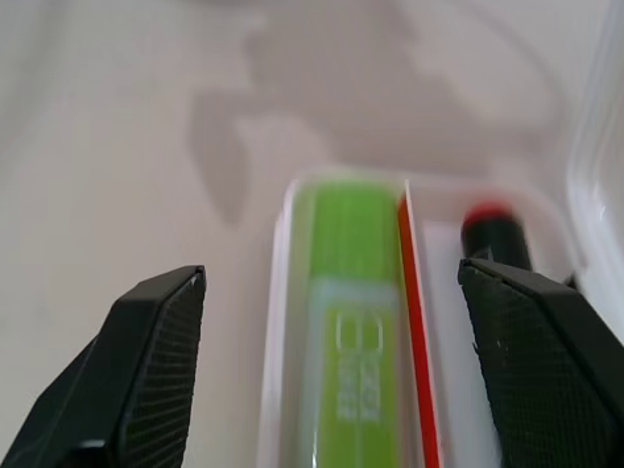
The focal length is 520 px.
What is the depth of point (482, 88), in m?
0.224
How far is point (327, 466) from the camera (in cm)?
12.1
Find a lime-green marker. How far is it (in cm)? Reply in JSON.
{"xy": [351, 454], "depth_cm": 12.2}
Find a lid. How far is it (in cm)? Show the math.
Pixel: (355, 223)
Edge pixels: (313, 228), (397, 233)
Size in the image = sqrt((397 - 313)^2 + (233 - 228)^2) = 84 px
Real size ≈ 2.6 cm
Depth = focal length * real size / size in the image = 520 * 2.6 / 84 = 16.1 cm
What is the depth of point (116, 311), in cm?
7.6
